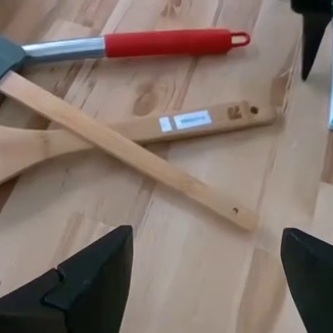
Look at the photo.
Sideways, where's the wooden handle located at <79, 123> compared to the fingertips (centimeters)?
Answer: left by 8.1 cm
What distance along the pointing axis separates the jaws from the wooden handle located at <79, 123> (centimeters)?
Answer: 14.7 cm
